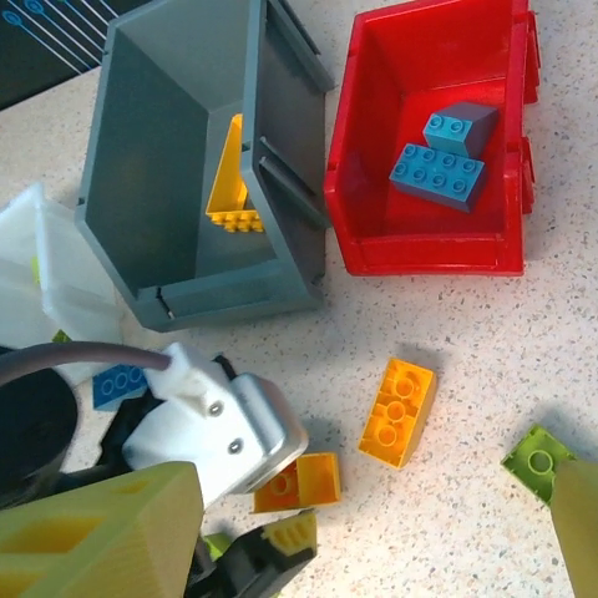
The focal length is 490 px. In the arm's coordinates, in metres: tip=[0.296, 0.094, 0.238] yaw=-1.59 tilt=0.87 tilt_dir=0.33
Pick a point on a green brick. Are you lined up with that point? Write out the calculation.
Green brick: pixel (533, 461)
Where the gripper would land if lowered straight down: (514, 479)
Gap right in the image ≈ 0.011 m
Gap up in the image ≈ 0.009 m
Image right, in the arm's axes = (cos(yaw), sin(yaw)) = (cos(-1.59), sin(-1.59)) = (-0.019, -1.000)
Image up, in the arm's axes = (-sin(yaw), cos(yaw)) = (1.000, -0.019)
Move = gap right × image right + gap up × image up = 0.011 × (-0.019, -1.000) + 0.009 × (1.000, -0.019) = (0.009, -0.011) m
Target = tip + move = (0.296, 0.094) + (0.009, -0.011) = (0.305, 0.083) m
Length of the move = √(0.009² + (-0.011)²) = 0.014 m
Lined up (within 0.02 m)? 0.014 < 0.02, so yes
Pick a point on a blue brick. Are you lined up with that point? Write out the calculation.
Blue brick: pixel (434, 175)
Where the gripper would land if lowered straight down: (514, 479)
Gap right in the image ≈ -0.034 m
Gap up in the image ≈ 0.204 m
Image right, in the arm's axes = (cos(yaw), sin(yaw)) = (cos(-1.59), sin(-1.59)) = (-0.019, -1.000)
Image up, in the arm's axes = (-sin(yaw), cos(yaw)) = (1.000, -0.019)
Move = gap right × image right + gap up × image up = -0.034 × (-0.019, -1.000) + 0.204 × (1.000, -0.019) = (0.205, 0.030) m
Target = tip + move = (0.296, 0.094) + (0.205, 0.030) = (0.501, 0.124) m
Length of the move = √(0.205² + 0.030²) = 0.207 m
Lined up (within 0.02 m)? 0.207 ≥ 0.02, so no
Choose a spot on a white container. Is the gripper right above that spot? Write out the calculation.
White container: pixel (44, 270)
Where the gripper would land if lowered straight down: (514, 479)
Gap right in the image ≈ -0.354 m
Gap up in the image ≈ 0.165 m
Image right, in the arm's axes = (cos(yaw), sin(yaw)) = (cos(-1.59), sin(-1.59)) = (-0.019, -1.000)
Image up, in the arm's axes = (-sin(yaw), cos(yaw)) = (1.000, -0.019)
Move = gap right × image right + gap up × image up = -0.354 × (-0.019, -1.000) + 0.165 × (1.000, -0.019) = (0.172, 0.351) m
Target = tip + move = (0.296, 0.094) + (0.172, 0.351) = (0.468, 0.445) m
Length of the move = √(0.172² + 0.351²) = 0.391 m
Lined up (within 0.02 m)? 0.391 ≥ 0.02, so no
